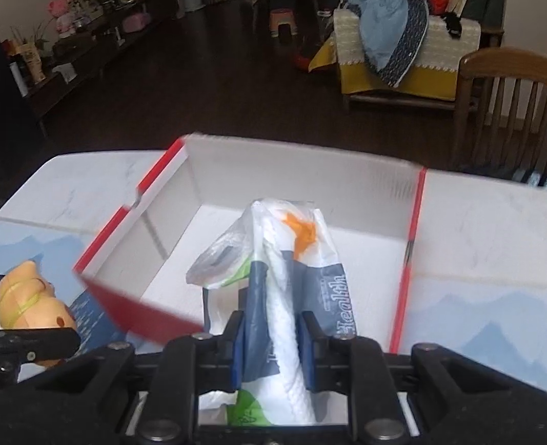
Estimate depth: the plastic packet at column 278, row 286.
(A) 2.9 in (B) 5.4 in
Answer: B
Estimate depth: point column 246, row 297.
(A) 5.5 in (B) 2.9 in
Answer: A
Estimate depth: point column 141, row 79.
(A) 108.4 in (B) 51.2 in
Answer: A
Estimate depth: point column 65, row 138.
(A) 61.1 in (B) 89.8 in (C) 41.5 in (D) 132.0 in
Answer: B
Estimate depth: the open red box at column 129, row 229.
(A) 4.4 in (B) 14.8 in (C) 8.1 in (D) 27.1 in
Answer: B
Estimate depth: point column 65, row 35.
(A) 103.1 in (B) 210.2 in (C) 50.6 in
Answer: A
